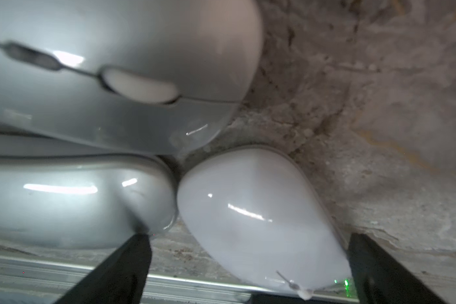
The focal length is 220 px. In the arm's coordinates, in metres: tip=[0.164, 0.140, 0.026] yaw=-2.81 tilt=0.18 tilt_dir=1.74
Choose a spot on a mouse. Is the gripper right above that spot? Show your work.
Mouse: pixel (107, 26)
Where the gripper would land: (253, 201)
Offset right in the image: about -0.028 m
Offset up in the image: about 0.086 m
Image right, in the arm's axes = (cos(yaw), sin(yaw)) = (cos(-2.81), sin(-2.81)) = (-0.946, -0.326)
Image up, in the arm's axes = (-sin(yaw), cos(yaw)) = (0.326, -0.946)
Move = offset right * image right + offset up * image up = -0.028 * (-0.946, -0.326) + 0.086 * (0.326, -0.946) = (0.055, -0.072) m
Goal = tip + move = (0.164, 0.140) + (0.055, -0.072) = (0.219, 0.068) m
Distance to move = sqrt(0.055^2 + (-0.072)^2) = 0.091 m
Lined up (within 0.02 m)? 0.091 >= 0.02, so no
